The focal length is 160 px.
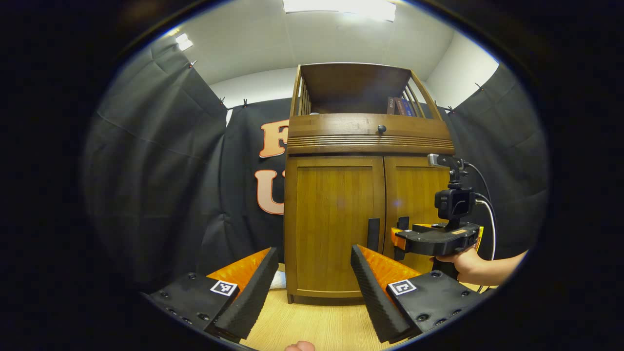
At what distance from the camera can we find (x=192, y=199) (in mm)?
728

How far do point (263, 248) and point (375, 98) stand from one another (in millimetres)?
1338

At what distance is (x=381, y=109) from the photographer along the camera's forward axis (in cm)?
85.7

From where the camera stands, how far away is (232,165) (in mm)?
1026

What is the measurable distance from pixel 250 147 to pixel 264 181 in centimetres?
31.9

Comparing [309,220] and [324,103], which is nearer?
[309,220]

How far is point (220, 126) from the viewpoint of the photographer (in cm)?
103.5

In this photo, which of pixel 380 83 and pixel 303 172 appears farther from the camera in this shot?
pixel 380 83

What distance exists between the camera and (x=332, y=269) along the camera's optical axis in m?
0.39

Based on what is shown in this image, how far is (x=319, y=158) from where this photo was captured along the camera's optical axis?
1.487 feet

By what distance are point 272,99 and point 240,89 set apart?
4.767ft

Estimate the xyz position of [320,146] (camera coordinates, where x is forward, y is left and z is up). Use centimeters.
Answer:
(45.6, -2.6, 10.8)

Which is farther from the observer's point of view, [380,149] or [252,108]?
[252,108]

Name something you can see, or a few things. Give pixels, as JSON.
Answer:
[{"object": "wooden tabletop", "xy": [312, 322]}]

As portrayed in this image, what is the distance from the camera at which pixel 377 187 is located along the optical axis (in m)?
0.41

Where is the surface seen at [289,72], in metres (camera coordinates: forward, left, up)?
(1.901, 0.354, 1.884)

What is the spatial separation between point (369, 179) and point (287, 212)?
256 millimetres

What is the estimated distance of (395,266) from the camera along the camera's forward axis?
0.09 metres
